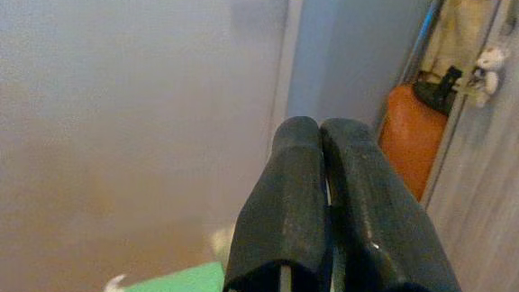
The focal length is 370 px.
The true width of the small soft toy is 4.6cm.
